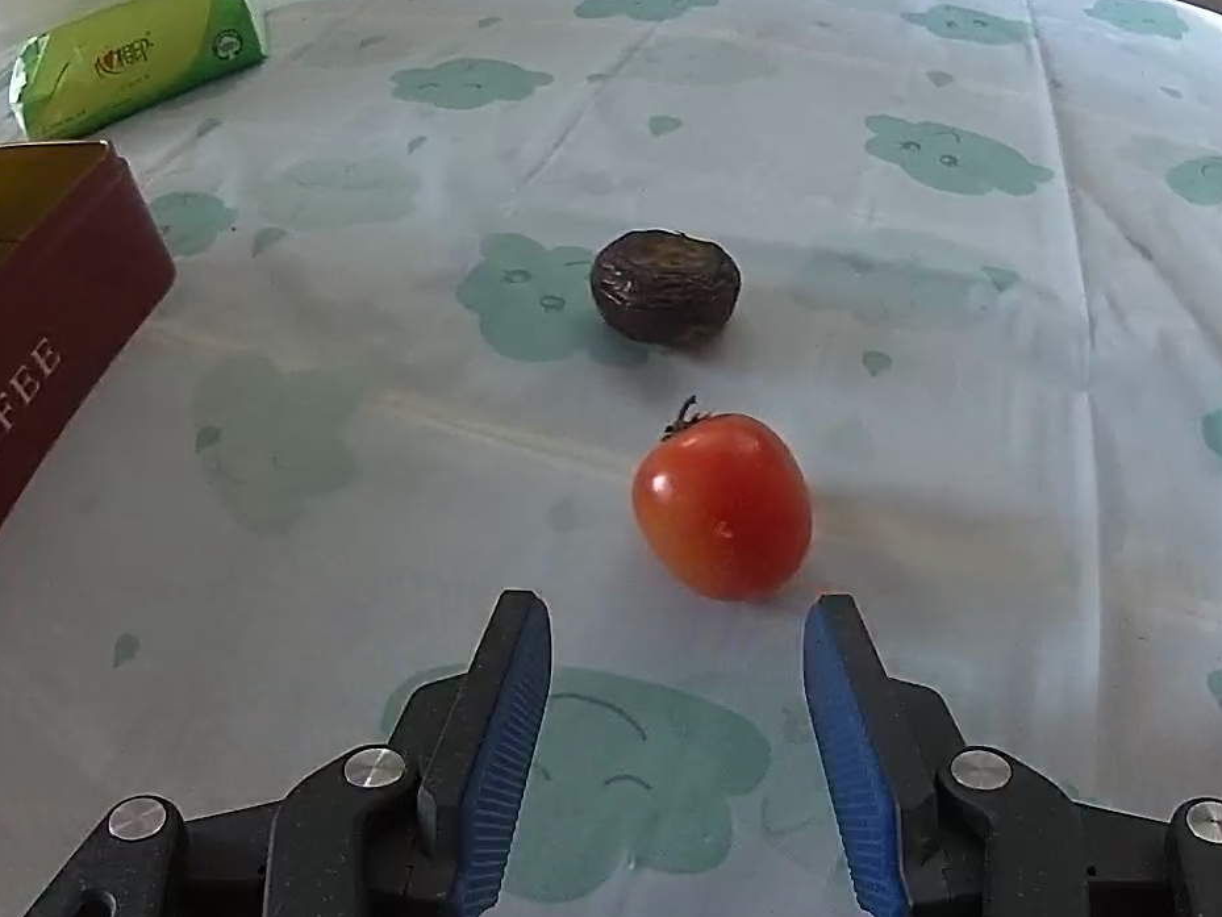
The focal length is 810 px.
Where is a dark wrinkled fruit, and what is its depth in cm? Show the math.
Location: (664, 288)
Opposite edges: (590, 274), (734, 302)
Size in pixels = sqrt((734 - 590)^2 + (302 - 274)^2) = 147 px
True size: about 3.5 cm
Distance = focal length * true size / size in pixels = 810 * 3.5 / 147 = 19.3 cm
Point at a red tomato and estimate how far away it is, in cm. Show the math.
Location: (722, 508)
Opposite edges: (654, 447), (799, 564)
Size in pixels = sqrt((799 - 654)^2 + (564 - 447)^2) = 186 px
True size: about 3.4 cm
Distance = focal length * true size / size in pixels = 810 * 3.4 / 186 = 14.8 cm
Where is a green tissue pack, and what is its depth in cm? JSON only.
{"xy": [138, 15], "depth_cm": 28.9}
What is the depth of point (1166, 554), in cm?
15.5
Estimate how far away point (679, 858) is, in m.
0.122
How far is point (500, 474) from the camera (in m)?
0.176
